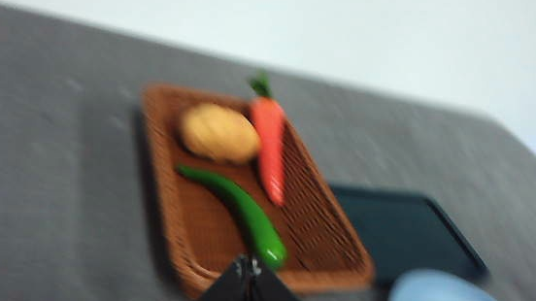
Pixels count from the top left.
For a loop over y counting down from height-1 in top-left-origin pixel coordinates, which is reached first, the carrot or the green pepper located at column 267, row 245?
The green pepper
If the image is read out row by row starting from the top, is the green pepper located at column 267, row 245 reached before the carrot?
No
